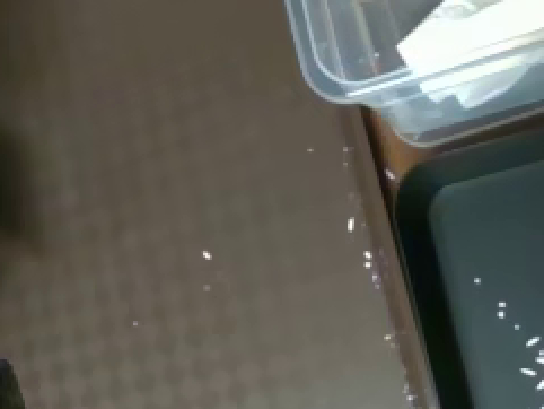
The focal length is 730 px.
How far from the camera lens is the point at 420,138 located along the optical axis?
37.0 cm

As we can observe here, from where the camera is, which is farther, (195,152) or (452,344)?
(195,152)

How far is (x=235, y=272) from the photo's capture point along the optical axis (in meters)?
0.408

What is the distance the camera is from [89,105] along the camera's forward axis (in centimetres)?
45.4

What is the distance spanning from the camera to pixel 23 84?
1.551 ft

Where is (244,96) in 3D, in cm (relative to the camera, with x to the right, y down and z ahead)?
(-1.4, -6.1, 41.6)

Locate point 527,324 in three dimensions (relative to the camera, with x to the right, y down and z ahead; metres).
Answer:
(0.125, 0.059, 0.348)

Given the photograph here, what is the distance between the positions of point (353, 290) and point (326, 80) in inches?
5.36

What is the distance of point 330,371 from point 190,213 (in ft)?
0.385

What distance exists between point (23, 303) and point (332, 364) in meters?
0.191

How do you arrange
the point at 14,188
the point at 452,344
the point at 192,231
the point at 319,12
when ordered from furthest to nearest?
1. the point at 14,188
2. the point at 192,231
3. the point at 452,344
4. the point at 319,12

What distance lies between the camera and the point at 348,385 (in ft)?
1.240

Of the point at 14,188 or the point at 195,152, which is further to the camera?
the point at 14,188

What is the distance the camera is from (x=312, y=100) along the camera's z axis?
1.312 feet

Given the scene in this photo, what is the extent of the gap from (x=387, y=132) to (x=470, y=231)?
68 mm

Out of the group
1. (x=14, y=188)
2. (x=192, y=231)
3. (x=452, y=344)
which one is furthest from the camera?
(x=14, y=188)

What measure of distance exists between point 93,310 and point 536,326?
0.245 meters

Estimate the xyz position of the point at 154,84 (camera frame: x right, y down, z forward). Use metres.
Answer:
(-0.067, -0.070, 0.439)

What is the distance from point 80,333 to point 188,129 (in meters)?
0.131

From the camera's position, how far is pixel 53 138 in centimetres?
46.1

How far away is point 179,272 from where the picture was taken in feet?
1.380

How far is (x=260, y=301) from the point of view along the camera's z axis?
40.1 centimetres

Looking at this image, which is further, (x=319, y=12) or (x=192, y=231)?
(x=192, y=231)
